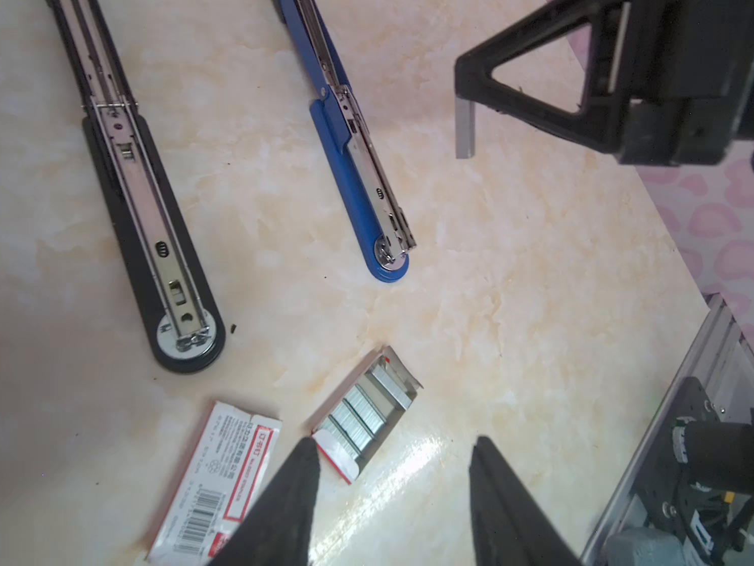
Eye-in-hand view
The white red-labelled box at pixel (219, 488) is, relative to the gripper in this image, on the left.
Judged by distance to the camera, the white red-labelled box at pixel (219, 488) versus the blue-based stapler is closer.
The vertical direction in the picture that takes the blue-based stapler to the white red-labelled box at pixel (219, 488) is down.
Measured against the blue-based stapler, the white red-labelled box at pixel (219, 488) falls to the left in the image.
